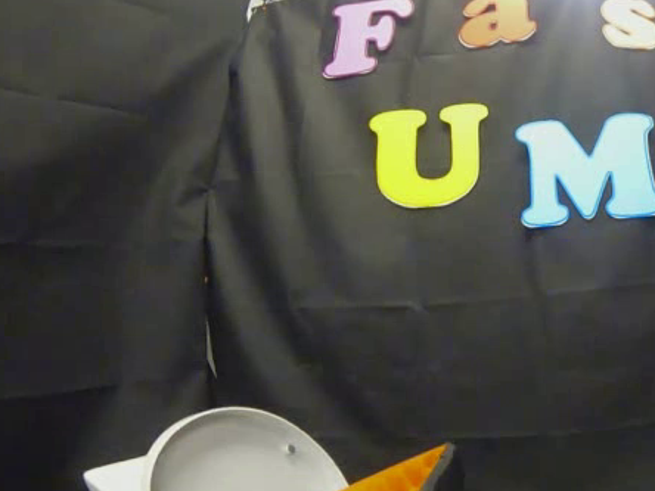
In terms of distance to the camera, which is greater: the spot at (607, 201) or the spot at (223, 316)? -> The spot at (223, 316).
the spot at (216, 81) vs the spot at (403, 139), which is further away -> The spot at (216, 81).
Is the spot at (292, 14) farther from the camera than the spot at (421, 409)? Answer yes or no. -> Yes.
